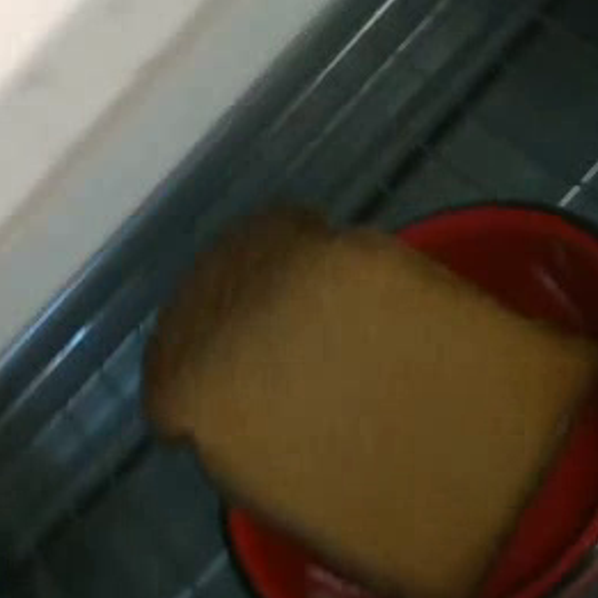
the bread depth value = 0.431 metres
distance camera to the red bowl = 0.436 metres
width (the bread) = 0.127 metres
